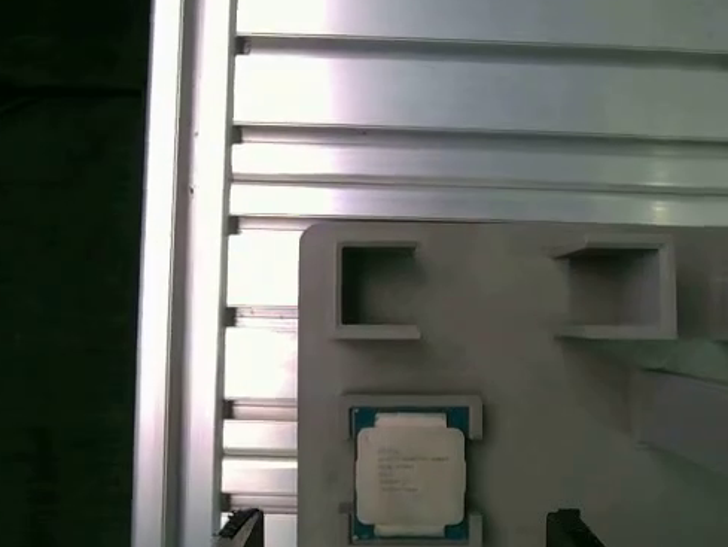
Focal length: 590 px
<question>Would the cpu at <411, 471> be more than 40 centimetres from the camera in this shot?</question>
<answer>Nope.</answer>
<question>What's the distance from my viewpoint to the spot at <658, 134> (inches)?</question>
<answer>10.3 inches.</answer>
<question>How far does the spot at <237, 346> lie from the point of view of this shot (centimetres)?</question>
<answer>25.6 centimetres.</answer>
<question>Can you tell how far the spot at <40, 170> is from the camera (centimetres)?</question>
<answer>111.3 centimetres.</answer>
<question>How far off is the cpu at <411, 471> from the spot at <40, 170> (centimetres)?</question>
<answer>111.6 centimetres.</answer>
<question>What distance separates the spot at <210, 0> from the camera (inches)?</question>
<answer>10.4 inches.</answer>
